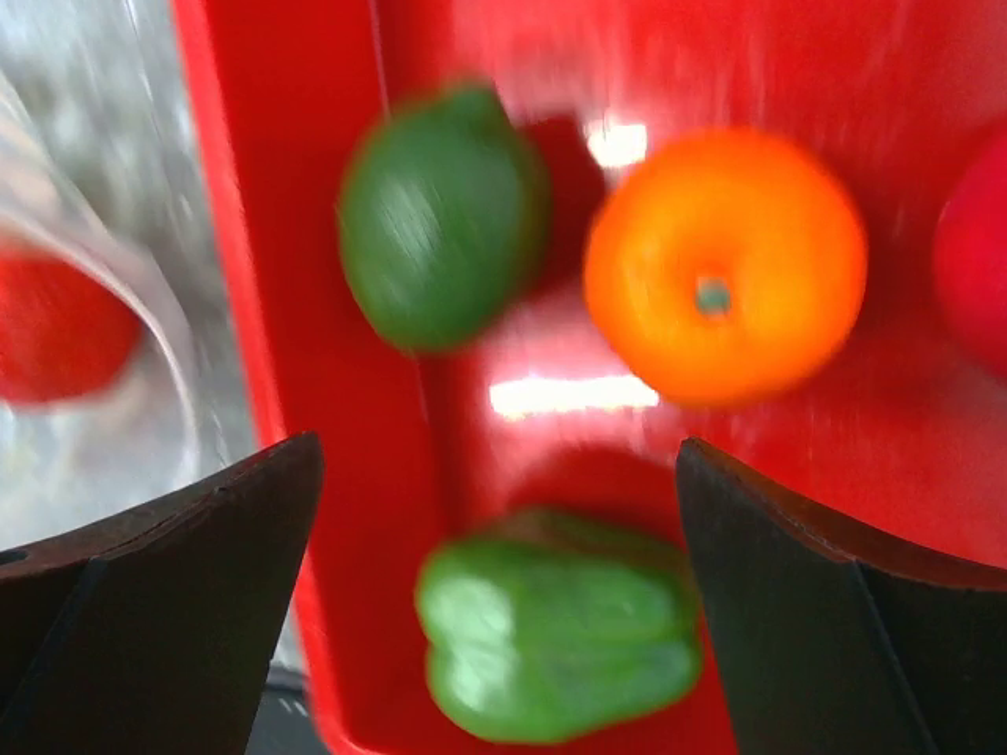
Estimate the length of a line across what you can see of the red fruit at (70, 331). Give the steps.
True span: about 5.7 cm
Edges: (70, 266), (70, 397)
Span in pixels = 397 - 266 = 131 px
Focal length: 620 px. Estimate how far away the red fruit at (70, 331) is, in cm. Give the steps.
Depth = focal length * true span / span in pixels = 620 * 5.7 / 131 = 27.0 cm
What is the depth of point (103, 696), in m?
0.07
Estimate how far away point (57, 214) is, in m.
0.33
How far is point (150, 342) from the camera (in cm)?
31.6
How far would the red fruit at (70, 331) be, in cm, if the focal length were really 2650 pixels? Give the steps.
Depth = focal length * true span / span in pixels = 2650 * 5.7 / 131 = 115.3 cm
